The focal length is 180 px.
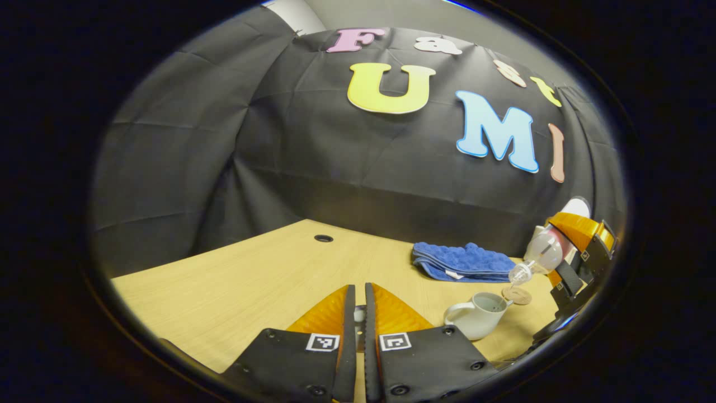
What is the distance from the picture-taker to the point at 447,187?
22.18 inches

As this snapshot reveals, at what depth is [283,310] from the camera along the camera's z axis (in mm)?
198

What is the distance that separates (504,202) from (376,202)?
499 mm

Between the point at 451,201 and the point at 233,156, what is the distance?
3.213ft

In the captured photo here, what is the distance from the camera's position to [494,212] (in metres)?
0.526

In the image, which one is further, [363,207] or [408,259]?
[363,207]

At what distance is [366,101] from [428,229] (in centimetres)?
59.3

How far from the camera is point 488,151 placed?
50.7 cm

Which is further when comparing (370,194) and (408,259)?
(370,194)

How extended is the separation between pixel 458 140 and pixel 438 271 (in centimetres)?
50.1

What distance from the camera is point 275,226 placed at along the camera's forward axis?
73.5 centimetres

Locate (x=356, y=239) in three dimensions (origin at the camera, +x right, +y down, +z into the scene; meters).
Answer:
(-0.007, 0.125, 0.601)

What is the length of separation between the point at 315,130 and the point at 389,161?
0.319 metres

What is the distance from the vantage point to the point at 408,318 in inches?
3.23

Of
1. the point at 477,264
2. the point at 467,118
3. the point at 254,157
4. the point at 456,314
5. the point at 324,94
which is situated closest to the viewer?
the point at 456,314

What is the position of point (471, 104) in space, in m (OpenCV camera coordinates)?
(0.447, -0.459, 0.497)

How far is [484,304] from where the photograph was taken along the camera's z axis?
18.8 cm

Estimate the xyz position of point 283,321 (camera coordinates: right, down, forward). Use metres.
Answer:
(-0.099, 0.170, 0.174)

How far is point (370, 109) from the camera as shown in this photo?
22.82 inches

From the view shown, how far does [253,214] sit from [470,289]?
87.2 cm

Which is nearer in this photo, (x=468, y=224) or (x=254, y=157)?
(x=468, y=224)

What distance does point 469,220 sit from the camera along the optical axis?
556 millimetres

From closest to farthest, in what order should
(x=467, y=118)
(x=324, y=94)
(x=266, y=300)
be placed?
(x=266, y=300) → (x=467, y=118) → (x=324, y=94)
